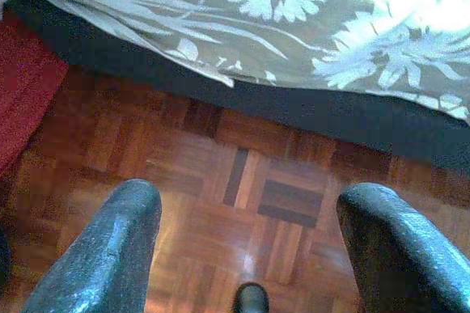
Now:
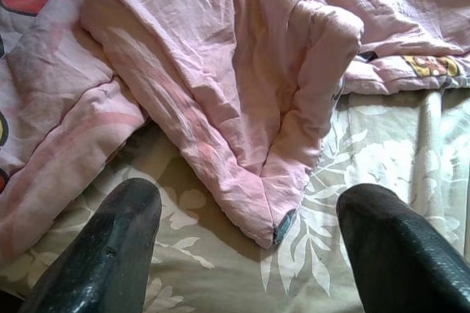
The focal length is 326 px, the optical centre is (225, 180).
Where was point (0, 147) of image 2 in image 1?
out of view
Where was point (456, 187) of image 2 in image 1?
out of view
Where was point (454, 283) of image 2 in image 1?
on the gripper
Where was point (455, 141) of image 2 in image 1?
out of view
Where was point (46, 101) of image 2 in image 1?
out of view
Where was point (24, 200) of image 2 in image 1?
out of view
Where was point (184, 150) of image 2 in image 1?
out of view
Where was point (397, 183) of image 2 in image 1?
out of view
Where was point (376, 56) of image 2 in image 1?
out of view
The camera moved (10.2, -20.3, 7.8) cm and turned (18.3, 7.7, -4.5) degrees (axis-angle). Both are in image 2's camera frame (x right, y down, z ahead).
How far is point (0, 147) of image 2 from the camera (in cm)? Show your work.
In image 1: out of view, so can't triangulate
Depth by eye ~ 26.5 cm
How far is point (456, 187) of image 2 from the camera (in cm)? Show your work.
In image 1: out of view, so can't triangulate
Depth by eye ~ 37.2 cm
